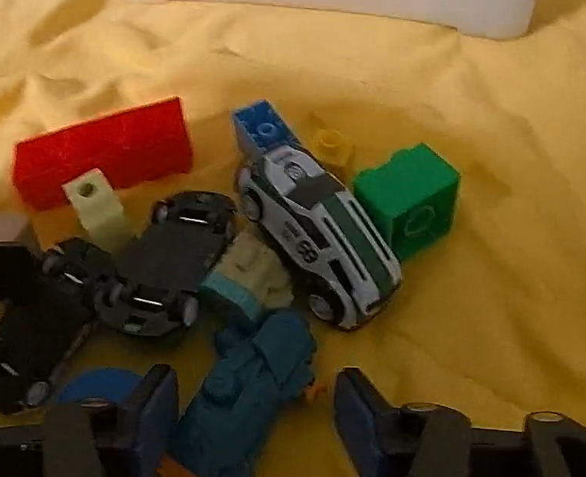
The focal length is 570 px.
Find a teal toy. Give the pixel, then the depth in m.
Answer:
(251, 407), 0.152 m

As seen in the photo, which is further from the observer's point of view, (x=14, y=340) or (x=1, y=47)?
(x=1, y=47)

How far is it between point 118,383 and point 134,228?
0.215ft

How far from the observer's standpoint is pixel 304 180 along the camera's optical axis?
0.175m

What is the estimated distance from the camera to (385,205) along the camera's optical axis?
17.4cm

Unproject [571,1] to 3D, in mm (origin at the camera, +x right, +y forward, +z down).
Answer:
(160, 279, -134)

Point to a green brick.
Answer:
(408, 199)

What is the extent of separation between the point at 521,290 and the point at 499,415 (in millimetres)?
44

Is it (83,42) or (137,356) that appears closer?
(137,356)

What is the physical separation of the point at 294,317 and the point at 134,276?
0.174ft

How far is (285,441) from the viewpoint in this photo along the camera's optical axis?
157 mm

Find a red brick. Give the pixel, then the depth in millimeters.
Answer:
(103, 154), 208 millimeters

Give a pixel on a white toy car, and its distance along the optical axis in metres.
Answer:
(314, 236), 0.168 metres

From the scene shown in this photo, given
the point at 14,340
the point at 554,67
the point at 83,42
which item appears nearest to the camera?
the point at 14,340

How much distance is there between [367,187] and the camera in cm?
17.9

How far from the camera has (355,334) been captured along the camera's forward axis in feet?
0.576

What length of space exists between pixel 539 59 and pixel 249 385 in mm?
206

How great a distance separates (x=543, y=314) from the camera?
0.562 ft

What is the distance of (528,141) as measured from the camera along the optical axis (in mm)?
216

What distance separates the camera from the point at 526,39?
262mm

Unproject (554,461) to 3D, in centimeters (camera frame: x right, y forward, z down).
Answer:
(3.7, 7.1, 3.1)
